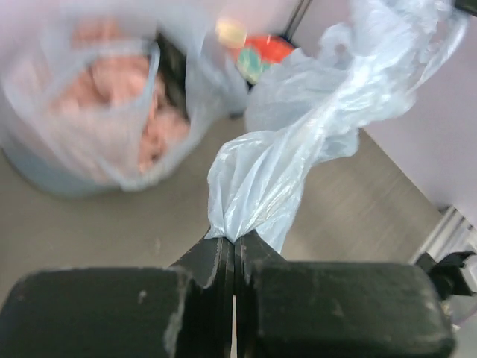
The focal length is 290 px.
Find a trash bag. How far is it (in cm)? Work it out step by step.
Pixel: (82, 153)
Edge pixels: (8, 104), (246, 86)
Span in the image = √((246 − 8)² + (104 − 86)²) = 239 px
Physical span ≈ 31.9 cm
Depth = focal length × physical span / span in the image = 290 × 31.9 / 239 = 38.7 cm
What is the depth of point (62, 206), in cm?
51.8
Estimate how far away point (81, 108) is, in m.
0.316
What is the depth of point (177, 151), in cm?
42.0
